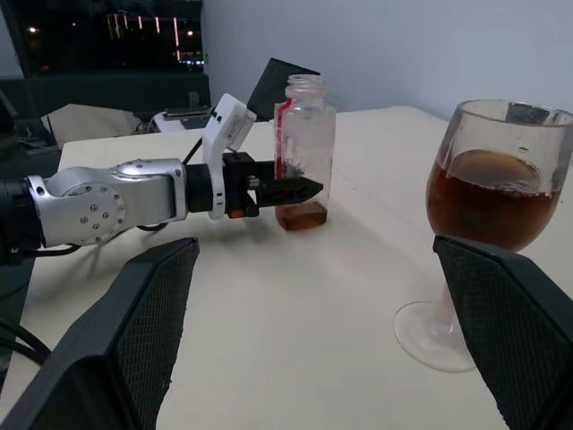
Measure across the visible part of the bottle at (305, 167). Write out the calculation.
Real span: about 15.2 cm
Edge pixels: (305, 75), (305, 228)
Span in the image = 228 - 75 = 153 px
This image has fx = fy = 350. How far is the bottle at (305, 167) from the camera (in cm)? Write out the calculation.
Depth = focal length * real span / span in the image = 350 * 15.2 / 153 = 34.8 cm
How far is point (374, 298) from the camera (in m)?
0.294
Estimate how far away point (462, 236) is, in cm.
18.8
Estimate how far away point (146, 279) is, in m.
0.070
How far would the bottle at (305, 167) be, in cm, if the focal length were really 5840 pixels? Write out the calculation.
Depth = focal length * real span / span in the image = 5840 * 15.2 / 153 = 580.2 cm
